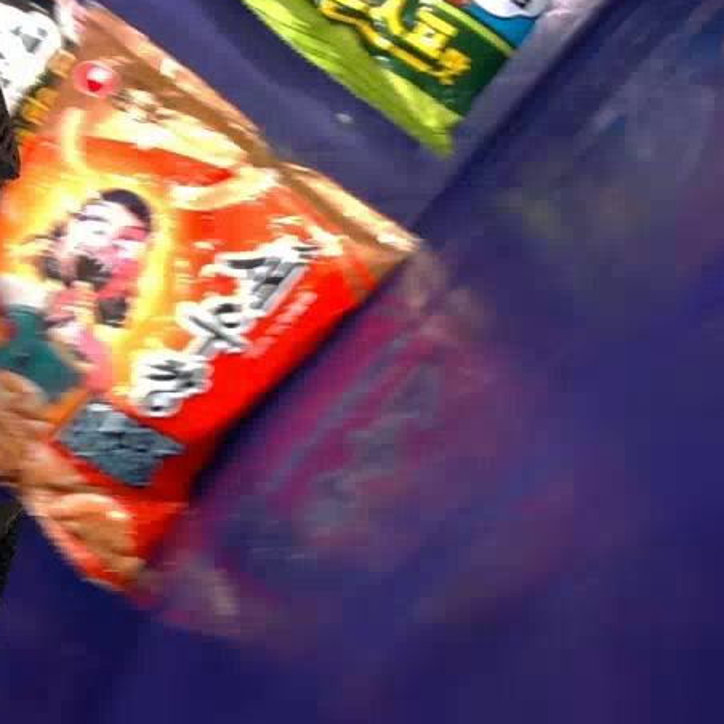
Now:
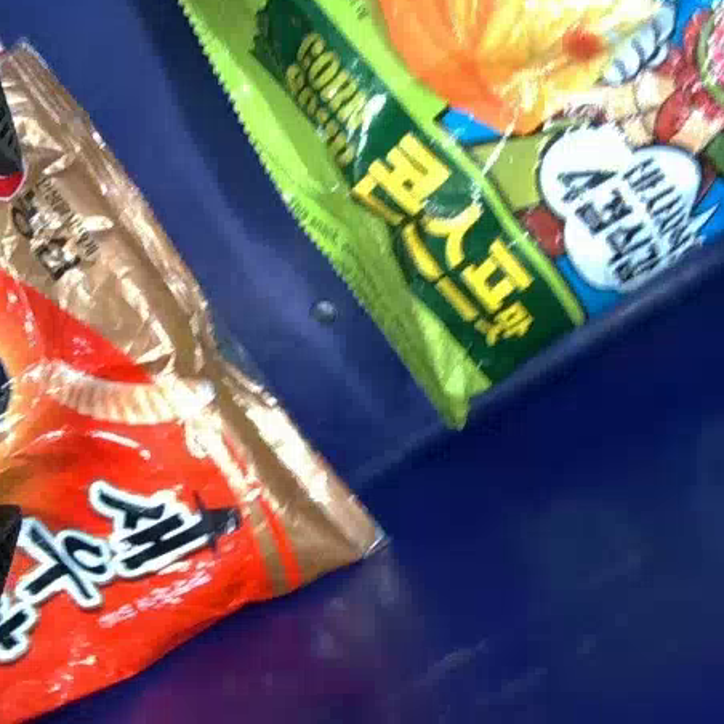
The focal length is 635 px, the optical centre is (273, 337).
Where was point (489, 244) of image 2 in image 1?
[416, 12]
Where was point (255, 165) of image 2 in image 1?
[265, 36]
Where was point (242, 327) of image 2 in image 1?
[291, 149]
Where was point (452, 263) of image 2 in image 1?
[395, 34]
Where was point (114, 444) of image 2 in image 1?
[226, 220]
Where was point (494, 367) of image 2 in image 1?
[456, 103]
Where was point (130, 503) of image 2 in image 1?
[246, 255]
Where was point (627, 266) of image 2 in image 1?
out of view
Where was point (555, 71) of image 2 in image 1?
out of view
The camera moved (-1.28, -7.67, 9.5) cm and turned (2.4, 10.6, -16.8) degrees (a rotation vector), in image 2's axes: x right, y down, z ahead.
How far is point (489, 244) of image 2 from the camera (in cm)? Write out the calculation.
Match in image 1: (416, 12)
Lens distortion: small
With the camera's turn undone = (416, 12) rotated by (-2.4, -10.6, 16.8) degrees = (375, 91)
Disparity in y = 91 - 244 = -153 px
Pixels from centre = 91 - 337 = -246 px
Depth = (focal length * move down - pixels from centre * move ahead) / disparity = (635 * (-7.67) - (-246) * 9.5) / (-153) = (-4870.45 - (-2337)) / (-153) = -2533.45 / (-153) = 16.6 cm
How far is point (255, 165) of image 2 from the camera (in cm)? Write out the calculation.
Match in image 1: (265, 36)
Lens distortion: small
With the camera's turn undone = (265, 36) rotated by (-2.4, -10.6, 16.8) degrees = (232, 59)
Disparity in y = 59 - 165 = -106 px
Pixels from centre = 59 - 337 = -278 px
Depth = (focal length * move down - pixels from centre * move ahead) / disparity = (635 * (-7.67) - (-278) * 9.5) / (-106) = (-4870.45 - (-2641)) / (-106) = -2229.45 / (-106) = 21.0 cm
